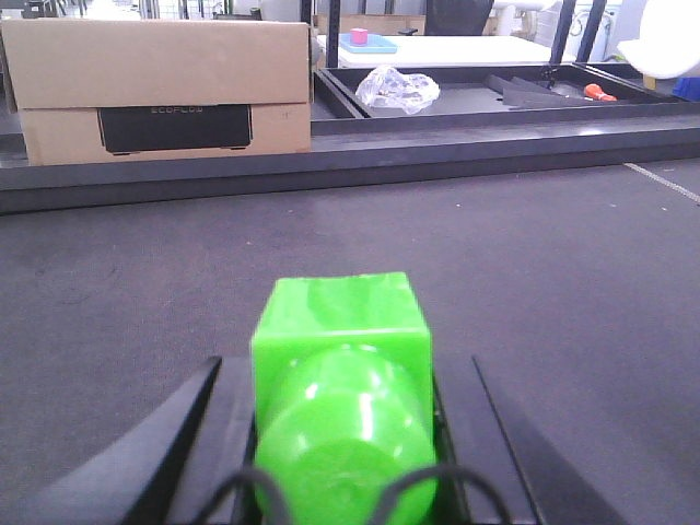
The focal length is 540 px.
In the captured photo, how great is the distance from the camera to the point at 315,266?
0.814m

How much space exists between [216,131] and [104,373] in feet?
1.617

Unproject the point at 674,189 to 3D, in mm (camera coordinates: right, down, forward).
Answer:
(704, -104, 1128)

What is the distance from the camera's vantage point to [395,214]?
0.975 metres

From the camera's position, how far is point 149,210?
942 mm

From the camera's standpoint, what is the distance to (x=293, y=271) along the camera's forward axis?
796 mm

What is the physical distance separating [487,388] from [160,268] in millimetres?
744

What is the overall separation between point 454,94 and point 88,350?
1.694 metres

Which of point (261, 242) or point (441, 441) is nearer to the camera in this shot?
point (441, 441)

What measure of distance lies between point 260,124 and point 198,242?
25.9 cm

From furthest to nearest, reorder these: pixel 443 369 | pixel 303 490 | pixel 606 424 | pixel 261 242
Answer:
pixel 261 242
pixel 606 424
pixel 443 369
pixel 303 490

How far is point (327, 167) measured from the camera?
1.024 metres

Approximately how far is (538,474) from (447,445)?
0.014m

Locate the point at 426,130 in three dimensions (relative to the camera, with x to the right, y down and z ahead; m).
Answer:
(0.229, -0.276, 1.366)

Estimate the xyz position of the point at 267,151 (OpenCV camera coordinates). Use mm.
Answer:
(-126, -164, 1004)

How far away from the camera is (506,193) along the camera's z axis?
3.549 ft

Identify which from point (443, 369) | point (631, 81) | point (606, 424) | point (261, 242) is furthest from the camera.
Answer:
point (631, 81)

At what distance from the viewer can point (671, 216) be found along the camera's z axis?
102.2 centimetres

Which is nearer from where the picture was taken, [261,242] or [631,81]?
[261,242]

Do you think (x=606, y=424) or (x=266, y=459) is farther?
(x=606, y=424)

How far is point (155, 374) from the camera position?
0.608 meters

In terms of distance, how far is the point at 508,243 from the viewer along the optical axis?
906 mm

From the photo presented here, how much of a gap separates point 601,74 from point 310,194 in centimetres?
158.8
